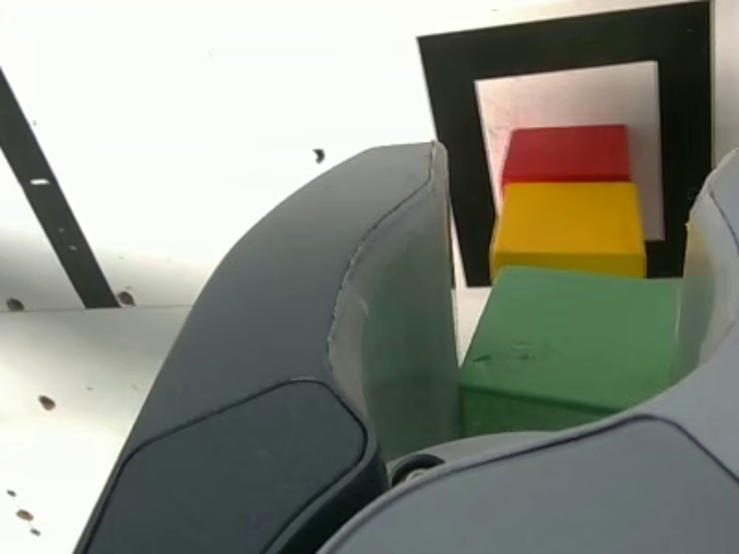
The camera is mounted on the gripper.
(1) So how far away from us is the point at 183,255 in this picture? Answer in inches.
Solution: 13.0 in
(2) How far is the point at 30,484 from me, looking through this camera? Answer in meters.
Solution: 0.468 m
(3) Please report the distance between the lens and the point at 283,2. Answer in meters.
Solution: 0.250 m
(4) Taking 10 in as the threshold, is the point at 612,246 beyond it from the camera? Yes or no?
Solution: no
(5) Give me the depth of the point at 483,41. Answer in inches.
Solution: 9.4 in
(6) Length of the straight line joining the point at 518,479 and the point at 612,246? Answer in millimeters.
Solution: 139 mm
